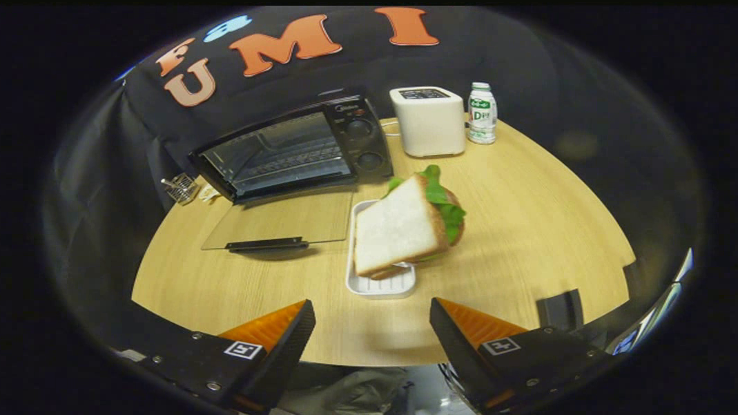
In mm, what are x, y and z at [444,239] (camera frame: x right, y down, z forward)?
(64, 30, 182)

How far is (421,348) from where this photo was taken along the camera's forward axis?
0.640 ft

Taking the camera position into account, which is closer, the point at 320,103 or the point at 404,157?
the point at 320,103

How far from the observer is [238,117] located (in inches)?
26.88

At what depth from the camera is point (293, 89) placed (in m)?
0.61

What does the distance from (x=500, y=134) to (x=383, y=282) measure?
46.8 cm

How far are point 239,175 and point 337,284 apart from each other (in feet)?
1.18

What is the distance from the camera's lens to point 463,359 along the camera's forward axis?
73 mm

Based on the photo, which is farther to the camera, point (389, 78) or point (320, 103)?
point (389, 78)

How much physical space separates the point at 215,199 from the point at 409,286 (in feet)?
1.91

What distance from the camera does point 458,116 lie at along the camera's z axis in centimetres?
35.2

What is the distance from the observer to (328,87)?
2.016 ft

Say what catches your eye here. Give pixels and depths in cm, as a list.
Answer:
- sandwich [406,228]: 21.2 cm

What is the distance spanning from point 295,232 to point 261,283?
0.369 ft

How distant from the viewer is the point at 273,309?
267 mm

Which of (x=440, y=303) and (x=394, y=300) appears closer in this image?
(x=440, y=303)

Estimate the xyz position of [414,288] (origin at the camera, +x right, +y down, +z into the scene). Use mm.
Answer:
(53, 108, 243)

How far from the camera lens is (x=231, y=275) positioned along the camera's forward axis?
33.2cm
